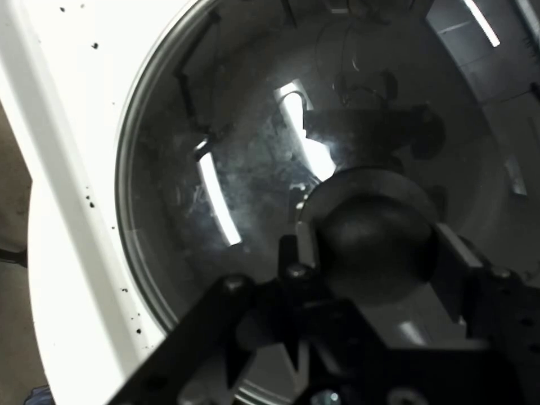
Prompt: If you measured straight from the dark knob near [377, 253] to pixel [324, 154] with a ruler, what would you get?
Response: Close to 0.133m.

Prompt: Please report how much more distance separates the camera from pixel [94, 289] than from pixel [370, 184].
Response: 0.199m.

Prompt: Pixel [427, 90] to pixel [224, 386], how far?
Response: I get 0.229m.

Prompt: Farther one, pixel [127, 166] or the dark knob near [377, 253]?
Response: pixel [127, 166]

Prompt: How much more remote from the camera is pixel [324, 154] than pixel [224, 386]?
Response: 0.176m farther.

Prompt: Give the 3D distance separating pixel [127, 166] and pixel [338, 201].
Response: I'd say 0.114m.

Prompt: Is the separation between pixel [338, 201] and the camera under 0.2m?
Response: Yep

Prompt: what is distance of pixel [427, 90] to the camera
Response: About 0.262m.

